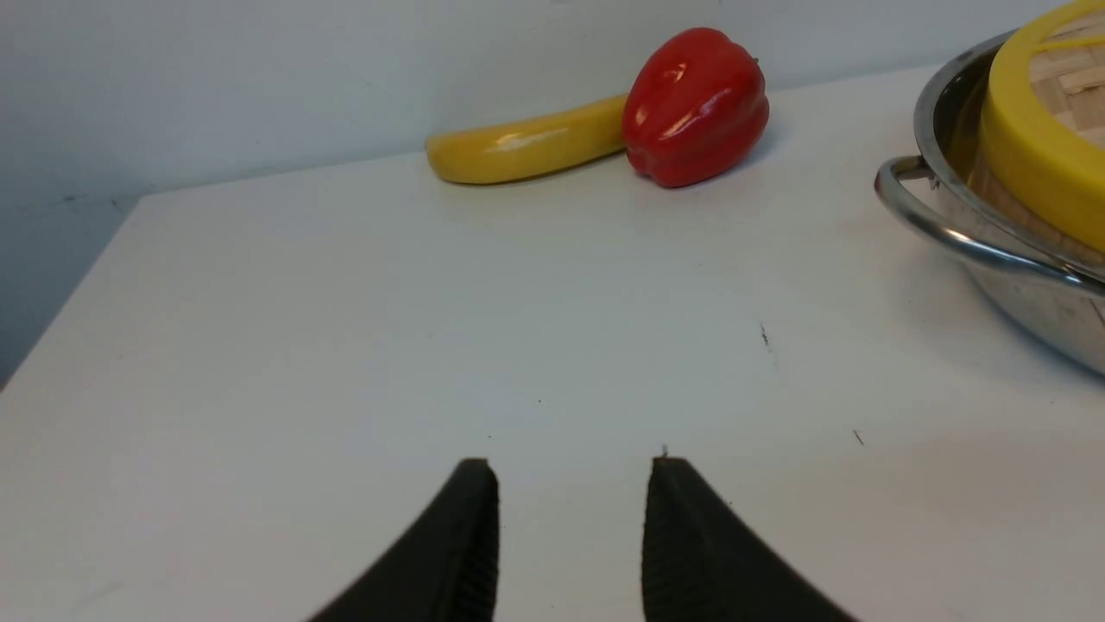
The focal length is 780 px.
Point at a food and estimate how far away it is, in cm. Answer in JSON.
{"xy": [696, 104], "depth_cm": 43.3}
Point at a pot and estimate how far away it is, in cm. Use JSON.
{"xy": [1038, 282], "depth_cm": 25.9}
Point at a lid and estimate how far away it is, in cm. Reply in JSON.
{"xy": [1041, 132], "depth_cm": 29.1}
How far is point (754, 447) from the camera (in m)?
0.306
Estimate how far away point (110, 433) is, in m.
0.367
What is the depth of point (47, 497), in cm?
34.0
